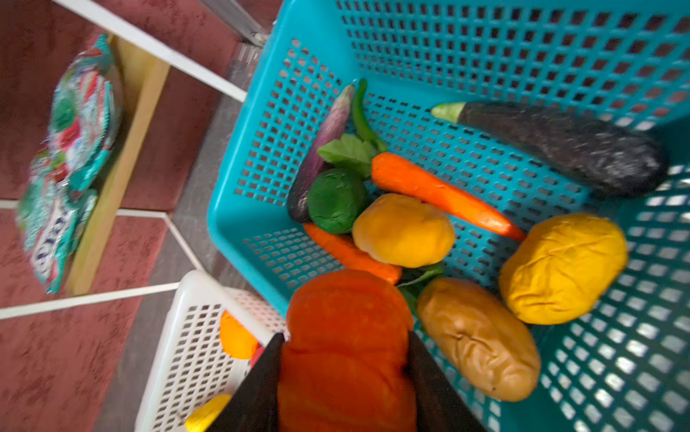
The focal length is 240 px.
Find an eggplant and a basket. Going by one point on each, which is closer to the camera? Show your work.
Eggplant: pixel (314, 165), depth ≈ 27.6 cm
Basket: pixel (590, 57), depth ≈ 15.0 cm
Compare the depths: 15.0 < 27.6
Closer: basket
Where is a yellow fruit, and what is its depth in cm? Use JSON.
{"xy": [564, 266], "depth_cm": 15.1}
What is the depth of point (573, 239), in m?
0.151
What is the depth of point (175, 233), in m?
0.480
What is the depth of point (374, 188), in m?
0.278
